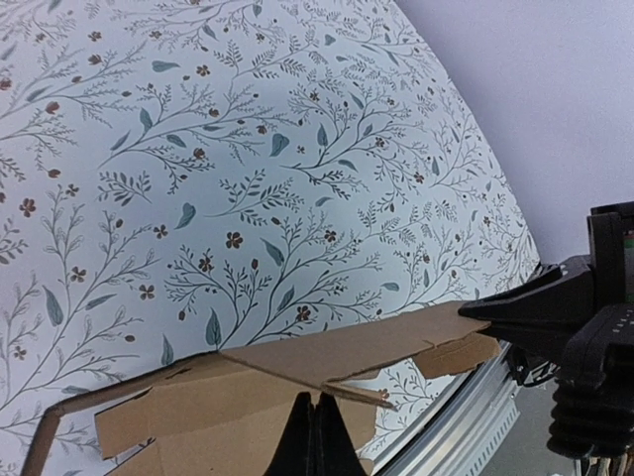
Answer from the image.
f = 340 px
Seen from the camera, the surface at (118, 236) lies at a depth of 26 cm.
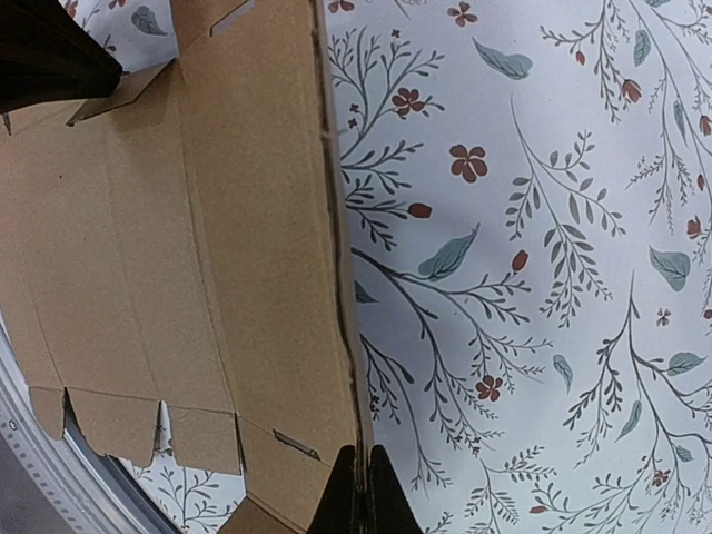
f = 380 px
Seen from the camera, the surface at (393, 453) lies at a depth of 18 cm.
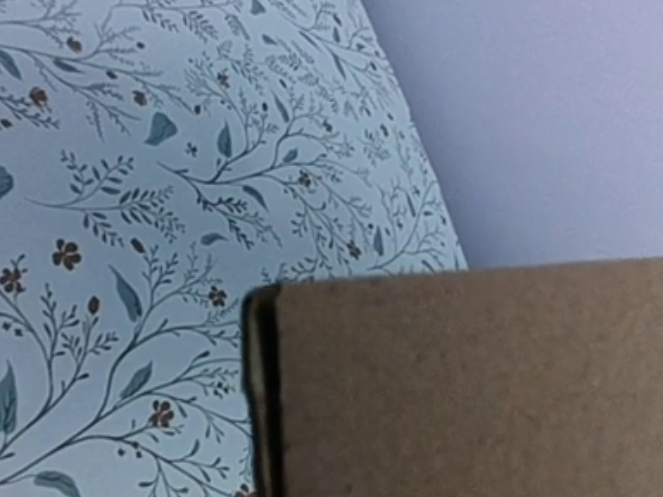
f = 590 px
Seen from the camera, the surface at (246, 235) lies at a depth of 40 cm.
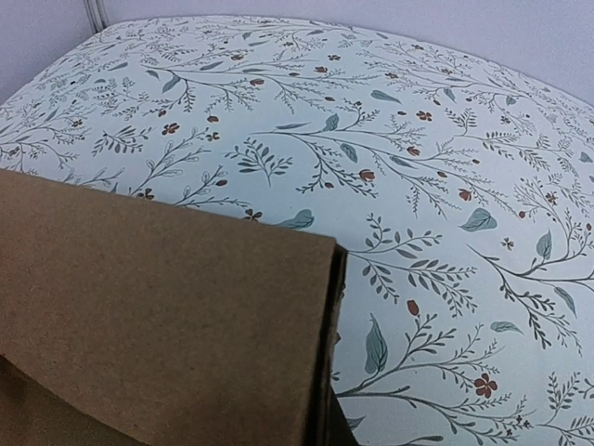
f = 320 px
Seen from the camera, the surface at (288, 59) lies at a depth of 34 cm.
